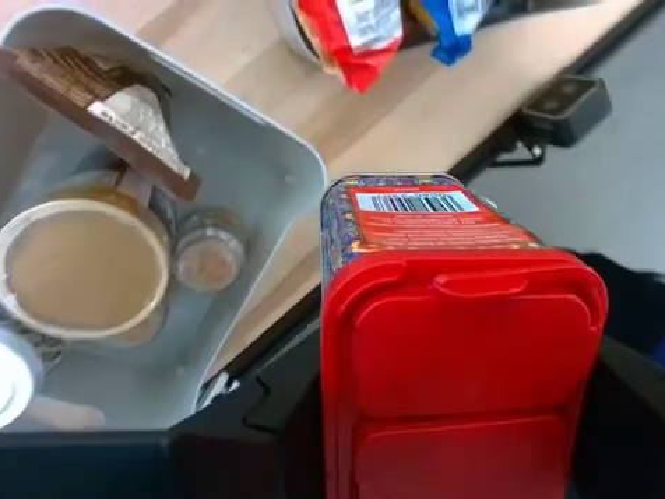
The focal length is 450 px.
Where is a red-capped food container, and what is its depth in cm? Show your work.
Location: (467, 309)
Edge pixels: (322, 338), (600, 338)
Size in the image = 600 - 322 = 278 px
Actual size ≈ 4.5 cm
Depth = focal length * actual size / size in the image = 450 * 4.5 / 278 = 7.3 cm
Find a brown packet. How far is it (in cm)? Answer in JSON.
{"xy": [109, 98], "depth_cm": 17.7}
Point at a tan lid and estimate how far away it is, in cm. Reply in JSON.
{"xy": [78, 260], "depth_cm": 17.5}
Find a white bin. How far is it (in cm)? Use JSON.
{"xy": [20, 147], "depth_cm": 23.8}
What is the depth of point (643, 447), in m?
0.066
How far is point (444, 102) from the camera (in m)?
0.324
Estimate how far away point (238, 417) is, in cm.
6.1
